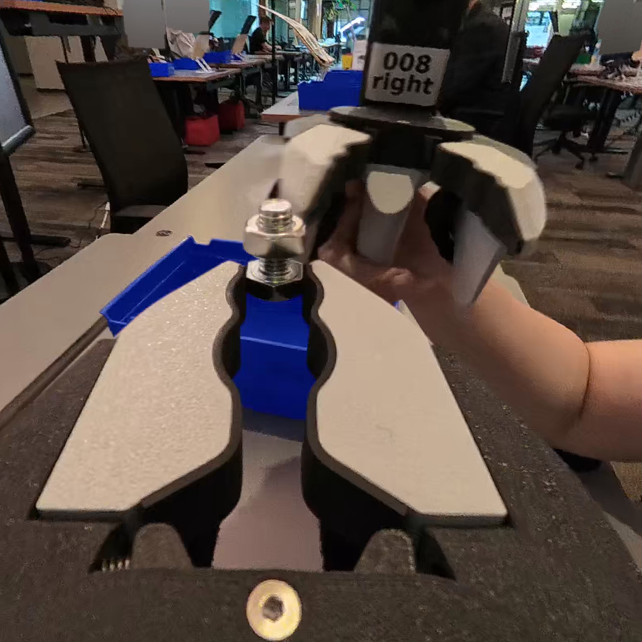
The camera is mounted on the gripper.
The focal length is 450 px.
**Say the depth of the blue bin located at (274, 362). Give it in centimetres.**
It's about 41.9 cm away.

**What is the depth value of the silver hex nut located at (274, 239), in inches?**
Looks like 4.7 in.

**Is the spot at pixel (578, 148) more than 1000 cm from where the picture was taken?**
no

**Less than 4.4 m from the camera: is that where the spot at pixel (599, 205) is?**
yes

